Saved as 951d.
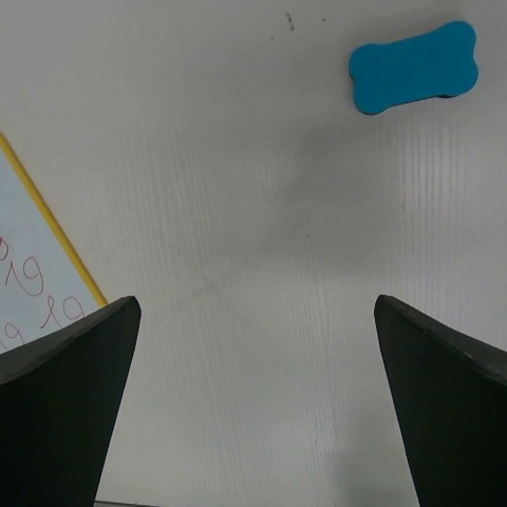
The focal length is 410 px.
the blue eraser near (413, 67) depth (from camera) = 24.5 cm
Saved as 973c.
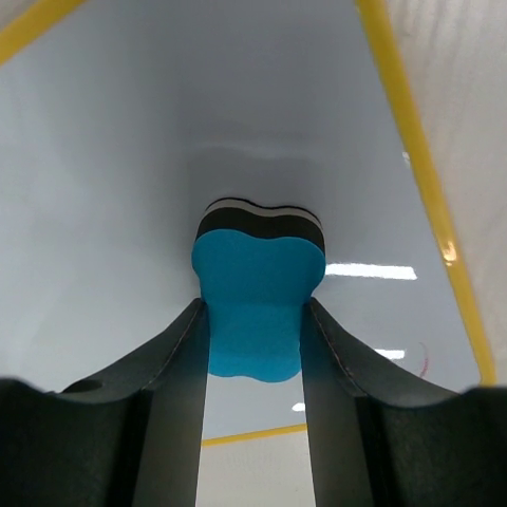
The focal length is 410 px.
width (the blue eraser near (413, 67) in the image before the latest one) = 3.6 cm
